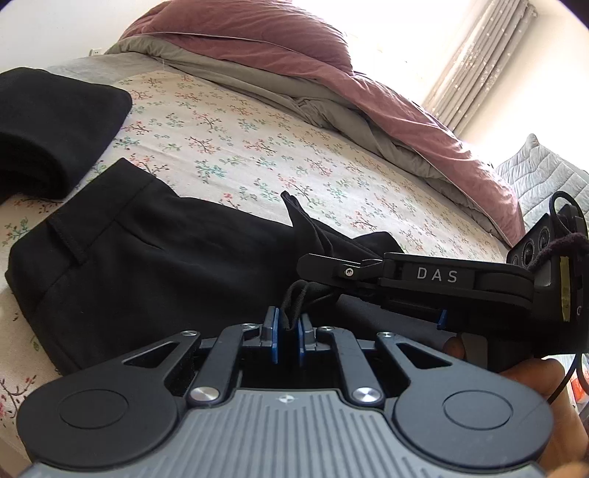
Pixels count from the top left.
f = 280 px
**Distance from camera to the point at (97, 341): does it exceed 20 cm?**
no

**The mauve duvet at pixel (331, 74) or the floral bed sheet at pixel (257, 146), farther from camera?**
the mauve duvet

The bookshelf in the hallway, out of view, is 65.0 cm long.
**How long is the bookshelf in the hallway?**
The bookshelf in the hallway is 65.0 cm long.

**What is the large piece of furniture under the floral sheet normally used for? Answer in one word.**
Sleeping

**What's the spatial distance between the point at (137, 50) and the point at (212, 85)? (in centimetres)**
around 33.8 cm

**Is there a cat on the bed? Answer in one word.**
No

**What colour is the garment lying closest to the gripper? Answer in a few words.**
It is black.

